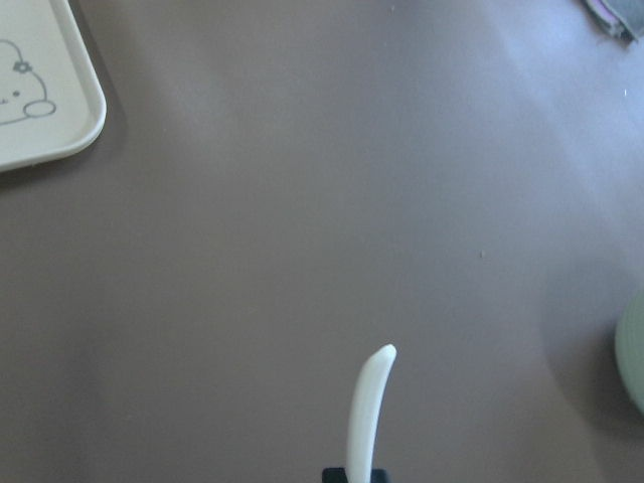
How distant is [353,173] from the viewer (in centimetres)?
38.5

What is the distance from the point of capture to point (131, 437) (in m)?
0.255

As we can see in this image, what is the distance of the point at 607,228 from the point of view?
47.4cm

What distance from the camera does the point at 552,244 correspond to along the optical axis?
0.436 m

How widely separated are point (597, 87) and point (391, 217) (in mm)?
380

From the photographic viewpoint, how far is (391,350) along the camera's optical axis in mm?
181

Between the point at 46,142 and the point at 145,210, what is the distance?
0.077m

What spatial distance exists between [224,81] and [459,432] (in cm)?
31.8

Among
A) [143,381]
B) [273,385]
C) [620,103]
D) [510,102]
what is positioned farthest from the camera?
[620,103]

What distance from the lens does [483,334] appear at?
366 mm

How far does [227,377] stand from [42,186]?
0.546ft

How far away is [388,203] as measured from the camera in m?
0.385

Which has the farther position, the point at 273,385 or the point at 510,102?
the point at 510,102

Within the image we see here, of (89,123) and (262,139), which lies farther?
(262,139)

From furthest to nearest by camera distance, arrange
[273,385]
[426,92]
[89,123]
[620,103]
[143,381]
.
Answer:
1. [620,103]
2. [426,92]
3. [89,123]
4. [273,385]
5. [143,381]

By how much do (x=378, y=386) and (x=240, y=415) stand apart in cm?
14.1

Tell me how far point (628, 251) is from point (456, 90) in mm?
238

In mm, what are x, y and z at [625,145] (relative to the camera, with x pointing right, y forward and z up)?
(354, 545, 116)

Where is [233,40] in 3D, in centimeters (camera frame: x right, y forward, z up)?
(-7.5, 39.5, 17.2)

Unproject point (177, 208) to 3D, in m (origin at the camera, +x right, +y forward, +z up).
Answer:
(-0.098, 0.318, 0.024)

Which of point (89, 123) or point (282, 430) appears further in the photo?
point (89, 123)

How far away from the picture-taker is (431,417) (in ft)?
1.059

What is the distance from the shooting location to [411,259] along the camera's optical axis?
0.371 meters
